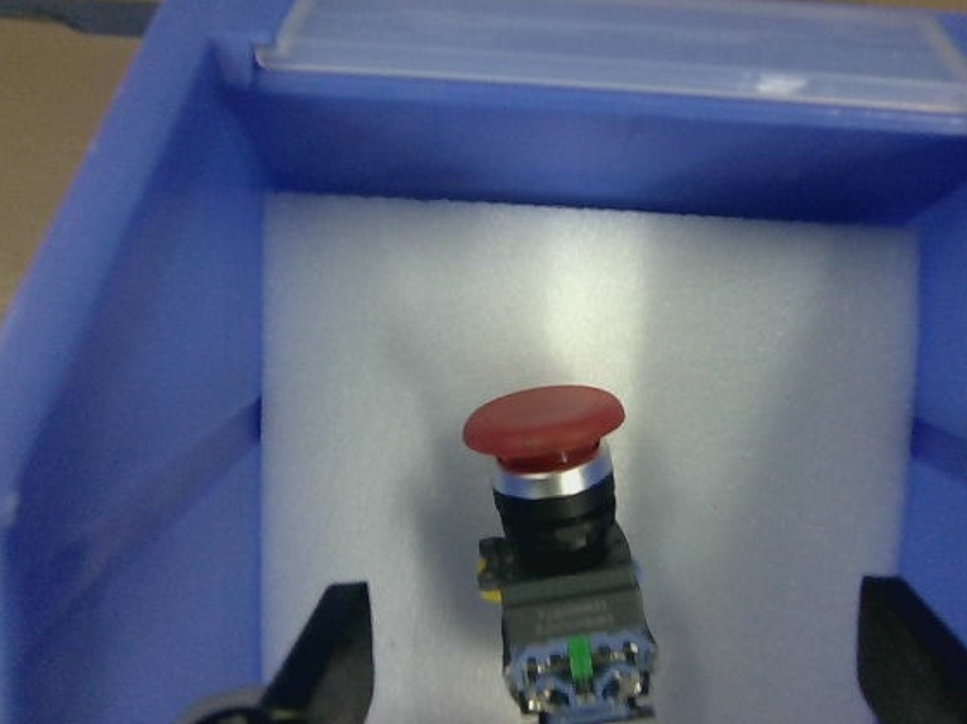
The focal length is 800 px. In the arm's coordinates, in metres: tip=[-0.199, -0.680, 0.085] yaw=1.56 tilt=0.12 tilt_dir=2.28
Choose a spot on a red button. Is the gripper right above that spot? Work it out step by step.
Red button: at (552, 543)
Where the gripper would land: (594, 557)
Error right in the picture ≈ -0.010 m
Error up in the picture ≈ 0.003 m
Picture right, in the arm's axes = (cos(yaw), sin(yaw)) = (cos(1.56), sin(1.56)) = (0.011, 1.000)
Picture up, in the arm's axes = (-sin(yaw), cos(yaw)) = (-1.000, 0.011)
Move = error right * picture right + error up * picture up = -0.010 * (0.011, 1.000) + 0.003 * (-1.000, 0.011) = (-0.003, -0.010) m
Target = tip + move = (-0.199, -0.680) + (-0.003, -0.010) = (-0.202, -0.690) m
Distance to move = sqrt((-0.003)^2 + (-0.010)^2) = 0.010 m
Lined up (within 0.02 m)? 0.010 < 0.02, so yes
